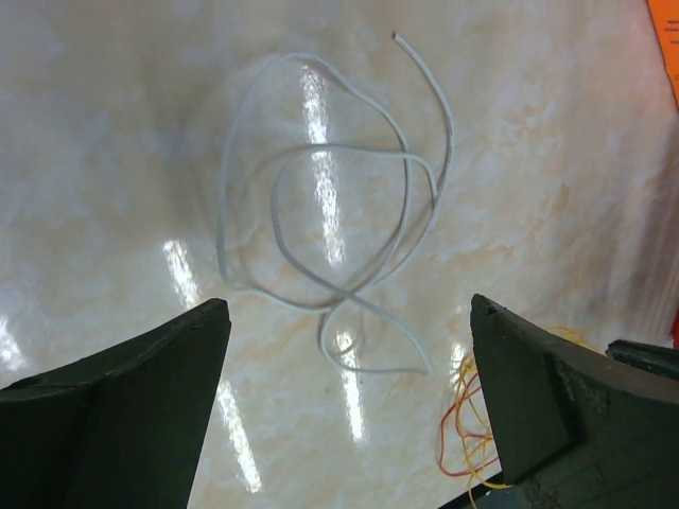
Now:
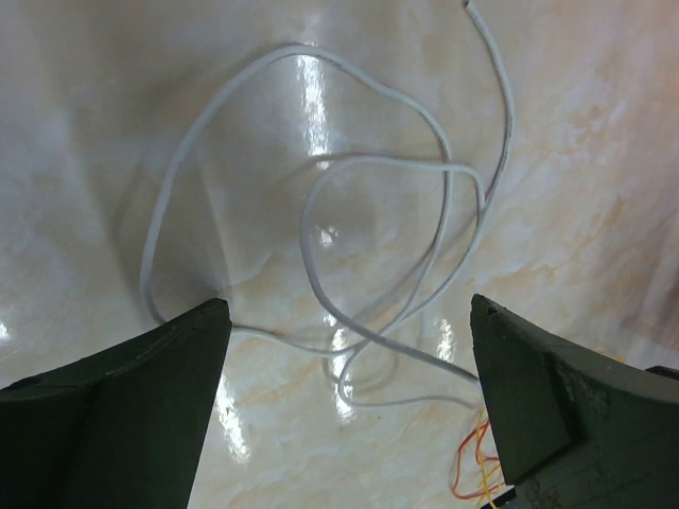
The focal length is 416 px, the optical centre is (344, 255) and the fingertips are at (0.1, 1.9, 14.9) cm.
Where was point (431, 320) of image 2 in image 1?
[400, 291]
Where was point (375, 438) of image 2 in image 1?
[359, 403]
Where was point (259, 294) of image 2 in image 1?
[250, 258]
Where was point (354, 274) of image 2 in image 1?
[328, 246]
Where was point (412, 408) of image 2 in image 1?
[392, 376]
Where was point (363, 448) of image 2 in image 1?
[348, 411]
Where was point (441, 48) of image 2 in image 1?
[385, 62]
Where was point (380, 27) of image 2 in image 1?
[334, 46]
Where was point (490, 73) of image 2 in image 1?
[425, 82]
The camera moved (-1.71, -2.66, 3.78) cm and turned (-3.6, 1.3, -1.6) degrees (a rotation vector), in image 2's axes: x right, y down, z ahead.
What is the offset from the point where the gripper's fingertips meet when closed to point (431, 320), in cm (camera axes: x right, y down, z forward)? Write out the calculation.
Match in image 1: (400, 291)
Lens distortion: small
Corrected for the turn = (400, 291) rotated by (3.6, -1.3, 1.6) degrees = (390, 266)
Shift in y = 266 - 320 = -54 px
Pixels from centre = 266 - 255 = 11 px
Depth = (focal length · move down - pixels from centre · move ahead) / shift = (416 · (-2.66) - 11 · 3.78) / (-54) = (-1106.56 - 41.58) / (-54) = -1148.14 / (-54) = 21.3 cm
Right of the camera = (x - centre x) · depth / focal length = (431 - 344) · 21.3 / 416 = 4.5 cm
Down from the camera = (y - centre y) · depth / focal length = (320 - 255) · 21.3 / 416 = 3.3 cm
From the fingertips = (right, down, depth) - fingertips = (4.5, 3.3, 21.3) - (0.1, 1.9, 14.9) = (4.4, 1.4, 6.4) cm
Between the fingers? no
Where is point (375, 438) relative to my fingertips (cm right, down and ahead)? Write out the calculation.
Match in image 1: (359, 403)
Lens distortion: small
Corrected for the turn = (359, 403) rotated by (3.6, -1.3, 1.6) degrees = (346, 374)
Shift in y = 374 - 438 = -64 px
Pixels from centre = 374 - 255 = 119 px
Depth = (focal length · move down - pixels from centre · move ahead) / shift = (416 · (-2.66) - 119 · 3.78) / (-64) = (-1106.56 - 449.82) / (-64) = -1556.38 / (-64) = 24.3 cm
Right of the camera = (x - centre x) · depth / focal length = (375 - 344) · 24.3 / 416 = 1.8 cm
Down from the camera = (y - centre y) · depth / focal length = (438 - 255) · 24.3 / 416 = 10.7 cm
From the fingertips = (right, down, depth) - fingertips = (1.8, 10.7, 24.3) - (0.1, 1.9, 14.9) = (1.7, 8.8, 9.4) cm
Between the fingers? no
